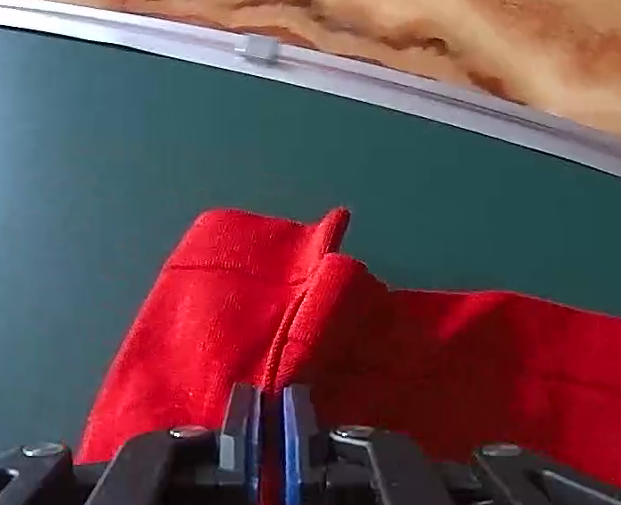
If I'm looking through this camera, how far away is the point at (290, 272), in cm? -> 20.5 cm
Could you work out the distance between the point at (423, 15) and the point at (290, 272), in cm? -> 17.3 cm
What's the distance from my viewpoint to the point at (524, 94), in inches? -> 11.2 in
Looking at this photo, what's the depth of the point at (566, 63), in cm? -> 29.6 cm
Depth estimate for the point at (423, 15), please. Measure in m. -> 0.311 m
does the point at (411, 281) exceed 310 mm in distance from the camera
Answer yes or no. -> no
